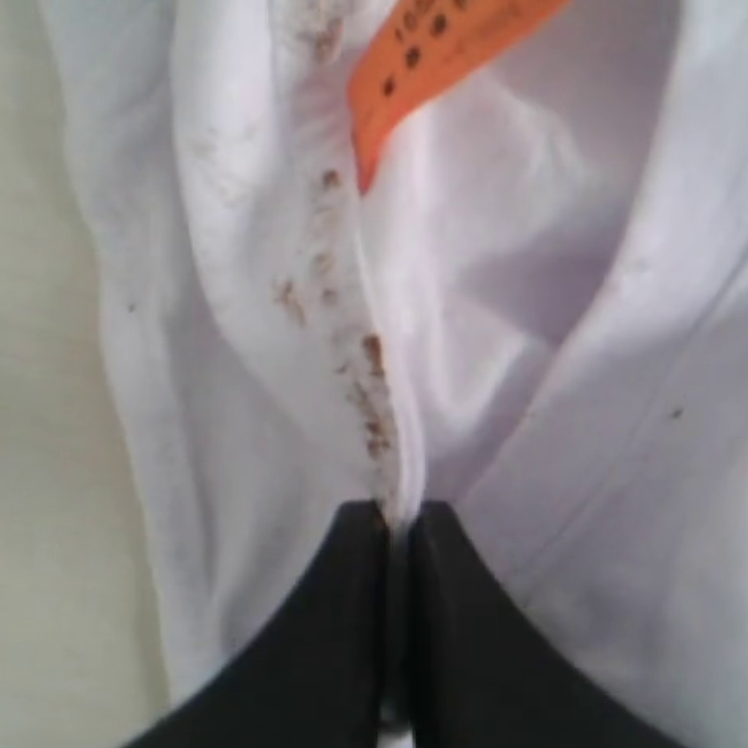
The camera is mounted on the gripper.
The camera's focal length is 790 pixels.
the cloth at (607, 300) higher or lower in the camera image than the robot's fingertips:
higher
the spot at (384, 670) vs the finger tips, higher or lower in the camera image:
lower
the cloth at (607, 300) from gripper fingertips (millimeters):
57
